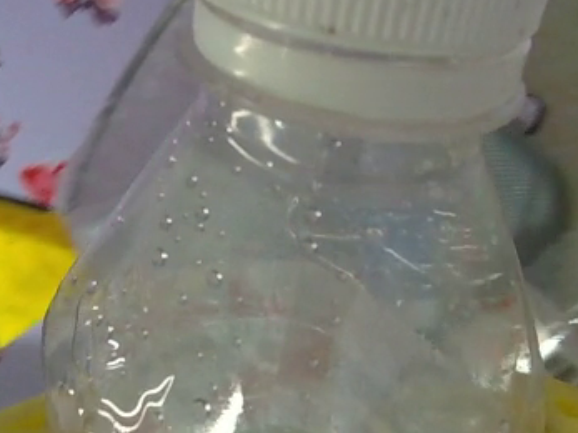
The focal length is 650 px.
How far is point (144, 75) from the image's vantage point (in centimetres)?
52.3

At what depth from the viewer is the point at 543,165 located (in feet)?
1.48

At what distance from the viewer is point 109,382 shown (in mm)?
71

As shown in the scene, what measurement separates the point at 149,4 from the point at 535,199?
0.62 m

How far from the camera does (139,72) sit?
1.714ft

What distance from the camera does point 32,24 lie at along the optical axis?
0.79m

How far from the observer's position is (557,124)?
20.56 inches

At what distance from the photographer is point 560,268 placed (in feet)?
1.25

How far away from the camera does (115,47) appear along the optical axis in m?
0.84

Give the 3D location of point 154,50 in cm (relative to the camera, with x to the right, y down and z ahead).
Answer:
(-11.1, -13.7, 52.6)

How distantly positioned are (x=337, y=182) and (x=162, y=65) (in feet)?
1.57

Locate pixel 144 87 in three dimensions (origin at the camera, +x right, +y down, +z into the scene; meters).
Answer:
(-0.118, -0.105, 0.522)

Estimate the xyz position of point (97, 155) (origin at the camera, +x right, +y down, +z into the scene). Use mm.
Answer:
(-145, -46, 488)

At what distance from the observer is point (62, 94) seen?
0.81m
